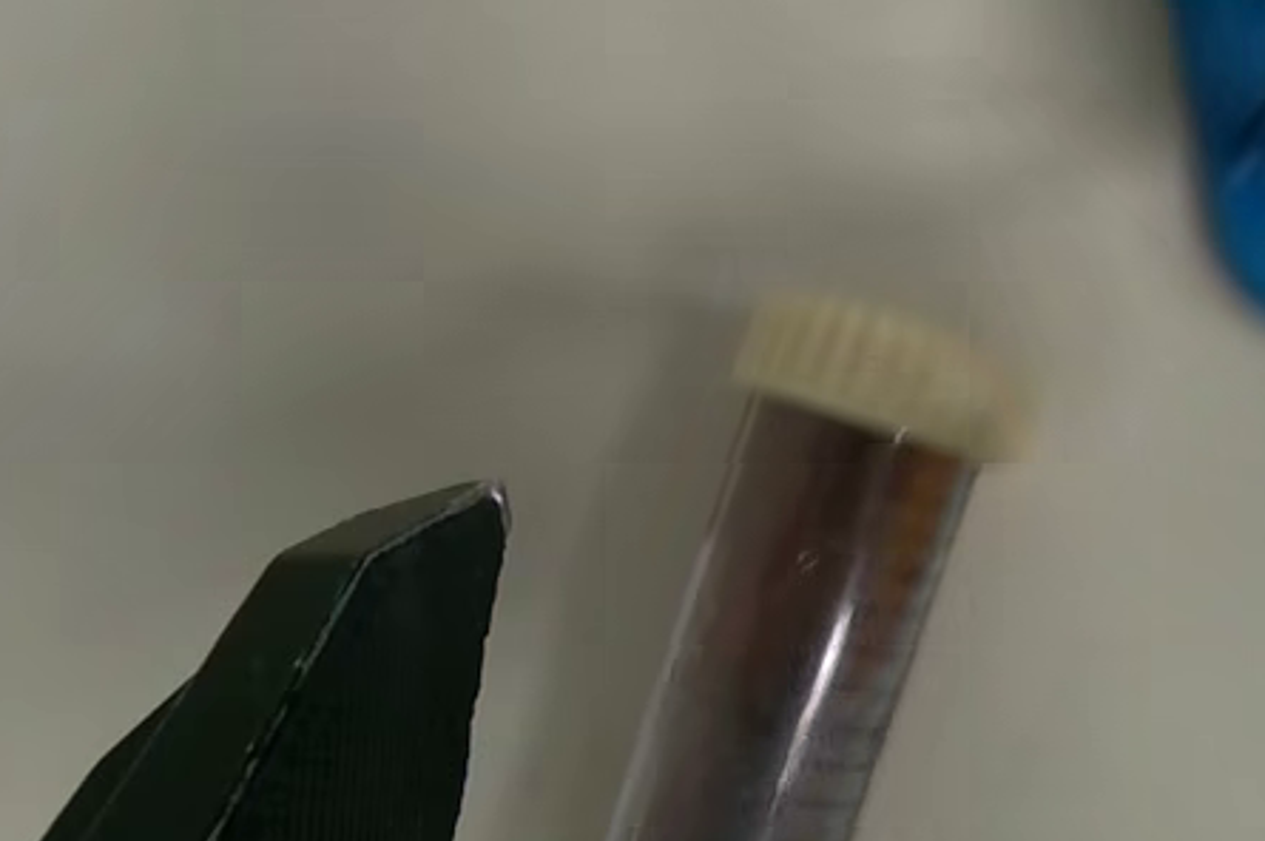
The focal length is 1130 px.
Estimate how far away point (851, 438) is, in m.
0.129
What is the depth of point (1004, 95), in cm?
15.2
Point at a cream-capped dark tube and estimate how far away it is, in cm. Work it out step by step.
Location: (879, 416)
Endpoints: (659, 689), (880, 752)
Span in the image = sqrt((880 - 659)**2 + (752 - 689)**2) = 230 px
Physical span ~ 2.8 cm
Depth = focal length * physical span / span in the image = 1130 * 2.8 / 230 = 13.8 cm
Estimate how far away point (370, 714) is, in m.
0.072
